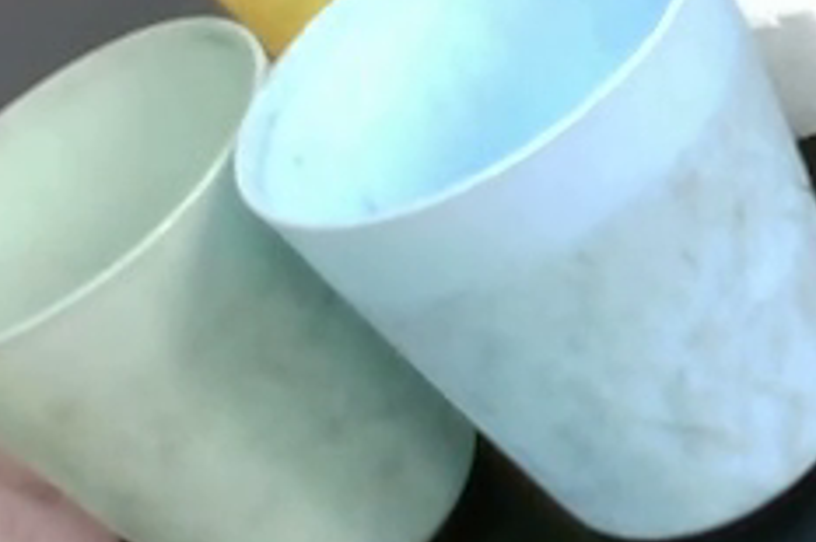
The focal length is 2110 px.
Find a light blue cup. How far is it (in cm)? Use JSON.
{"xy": [653, 288], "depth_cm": 27.8}
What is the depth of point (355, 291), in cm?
28.2
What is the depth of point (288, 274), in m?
0.307
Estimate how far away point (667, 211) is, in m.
0.273
